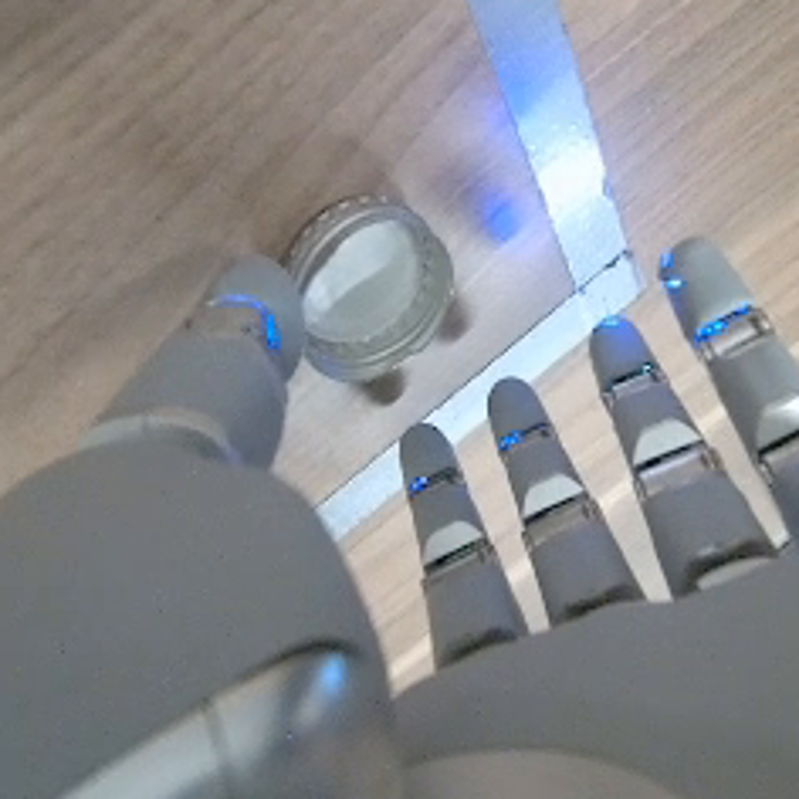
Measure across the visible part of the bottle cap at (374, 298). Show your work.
True size ≈ 4.0 cm
Edges: (356, 198), (388, 371)
Apparent size = √((388 - 356)² + (371 - 198)²) = 176 px
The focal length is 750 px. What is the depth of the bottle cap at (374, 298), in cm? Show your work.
Distance = focal length × true size / apparent size = 750 × 4.0 / 176 = 17.0 cm
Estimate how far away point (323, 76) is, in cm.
14.6
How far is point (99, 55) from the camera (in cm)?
12.7
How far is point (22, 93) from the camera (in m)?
0.124
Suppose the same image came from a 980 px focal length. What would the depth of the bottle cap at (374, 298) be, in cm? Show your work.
Distance = focal length × true size / apparent size = 980 × 4.0 / 176 = 22.3 cm
